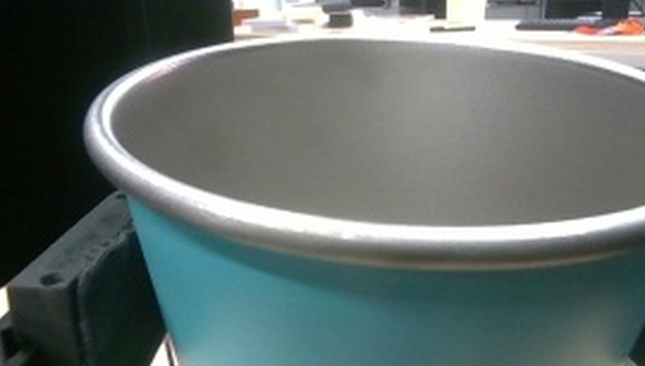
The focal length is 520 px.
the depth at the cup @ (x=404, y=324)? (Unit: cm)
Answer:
~4.8 cm
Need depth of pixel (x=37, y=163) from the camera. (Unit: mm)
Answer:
~1213 mm
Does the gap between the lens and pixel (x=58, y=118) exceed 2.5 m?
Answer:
no
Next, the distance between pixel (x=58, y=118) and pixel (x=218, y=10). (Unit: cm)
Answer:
~50.6 cm
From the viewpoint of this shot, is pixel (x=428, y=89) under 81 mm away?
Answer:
no
